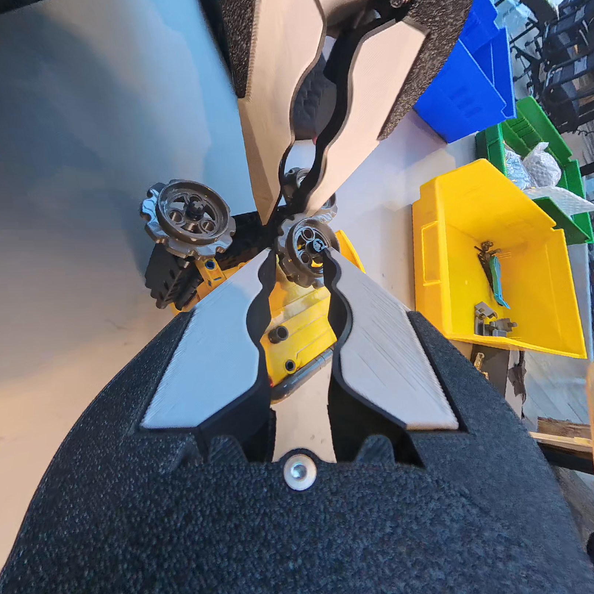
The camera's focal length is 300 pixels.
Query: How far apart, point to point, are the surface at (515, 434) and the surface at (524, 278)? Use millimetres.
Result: approx 578 millimetres
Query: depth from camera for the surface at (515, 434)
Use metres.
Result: Around 0.062 metres.
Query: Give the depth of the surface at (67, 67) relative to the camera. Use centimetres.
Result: That's 19.8 centimetres.
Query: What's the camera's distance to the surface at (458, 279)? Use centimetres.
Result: 45.5 centimetres.
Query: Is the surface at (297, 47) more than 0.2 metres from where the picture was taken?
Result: No.
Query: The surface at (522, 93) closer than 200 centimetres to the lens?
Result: No.
